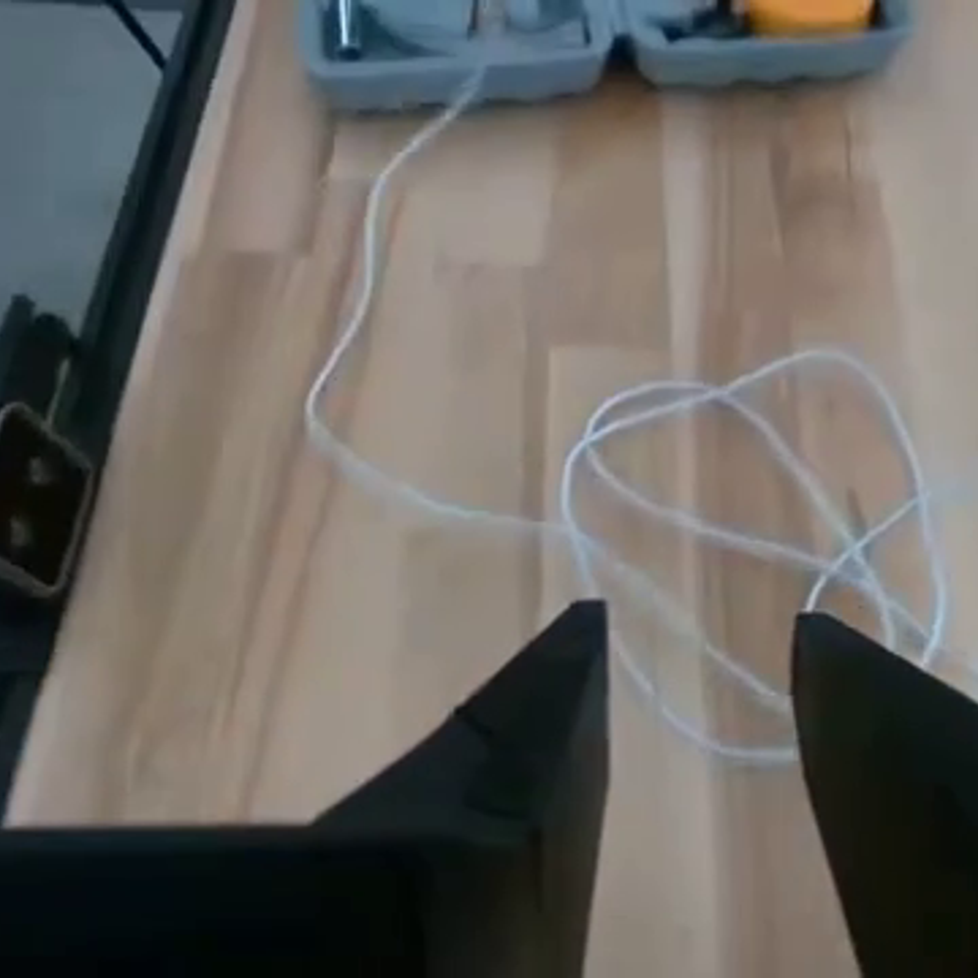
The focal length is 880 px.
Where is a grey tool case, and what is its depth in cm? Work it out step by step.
Pixel: (406, 77)
Edge pixels: (302, 55), (892, 55)
Span in the image = 892 − 302 = 590 px
Actual span ≈ 23.7 cm
Distance from the camera = focal length × actual span ÷ span in the image = 880 × 23.7 ÷ 590 = 35.3 cm
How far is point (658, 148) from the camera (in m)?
0.354
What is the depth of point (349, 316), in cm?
30.8
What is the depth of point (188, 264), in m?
0.313
